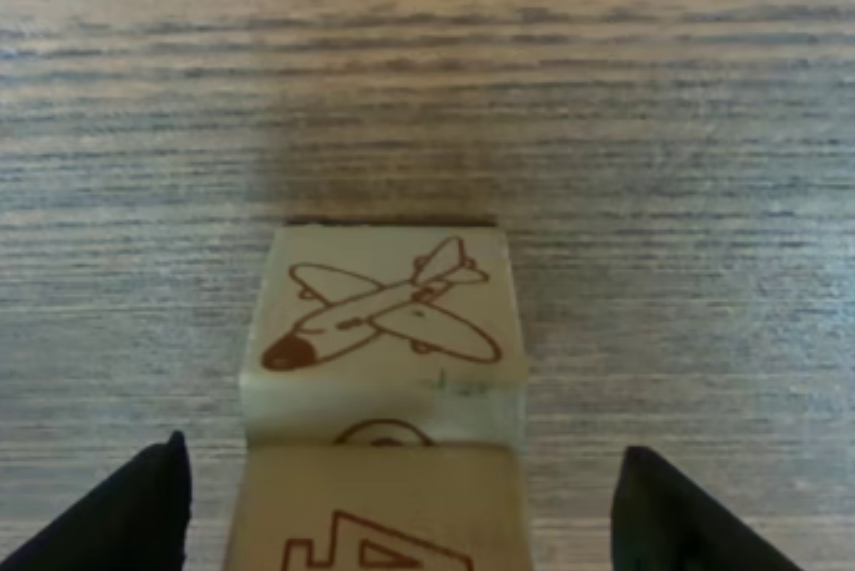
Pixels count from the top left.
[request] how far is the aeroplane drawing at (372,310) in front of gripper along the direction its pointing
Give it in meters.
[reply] ~0.006 m
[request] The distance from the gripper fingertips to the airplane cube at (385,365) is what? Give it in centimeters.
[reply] ~2.0 cm
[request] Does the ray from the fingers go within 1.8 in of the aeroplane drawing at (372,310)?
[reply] yes
